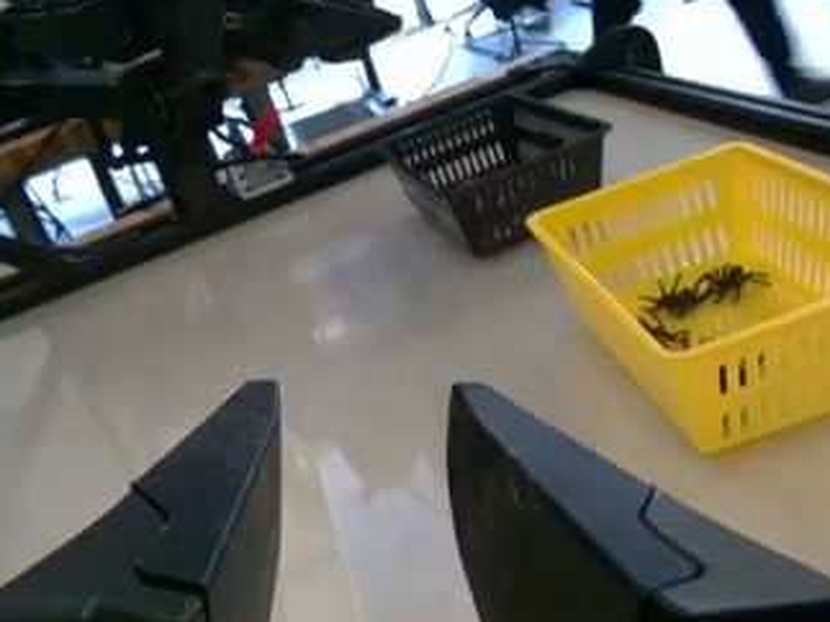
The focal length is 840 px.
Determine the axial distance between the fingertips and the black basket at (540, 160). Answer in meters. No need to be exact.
0.41 meters in the pointing direction.

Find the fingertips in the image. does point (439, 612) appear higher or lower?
In the image, point (439, 612) appears lower than the fingertips.

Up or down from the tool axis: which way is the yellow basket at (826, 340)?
To aim directly at the yellow basket at (826, 340), the end effector must shift, in its own frame, down.

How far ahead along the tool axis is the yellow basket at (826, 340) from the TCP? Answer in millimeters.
167 millimeters ahead.

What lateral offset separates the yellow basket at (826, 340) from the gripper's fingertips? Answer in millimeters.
Roughly 171 millimeters to the right.

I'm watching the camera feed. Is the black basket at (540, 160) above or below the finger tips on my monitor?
The black basket at (540, 160) appears above the finger tips in the picture.

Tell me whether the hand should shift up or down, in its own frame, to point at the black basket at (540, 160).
In the gripper's frame, the vertical direction toward the black basket at (540, 160) is down.

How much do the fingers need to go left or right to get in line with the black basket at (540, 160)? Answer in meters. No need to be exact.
Roughly 0.14 meters to the right for the black basket at (540, 160).

